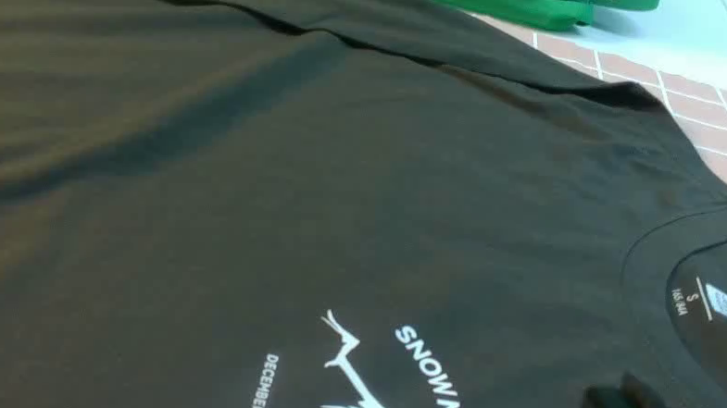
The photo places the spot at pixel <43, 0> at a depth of 48.1 centimetres.
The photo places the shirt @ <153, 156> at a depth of 38.9 centimetres.
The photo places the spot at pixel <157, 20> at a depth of 49.8 centimetres.
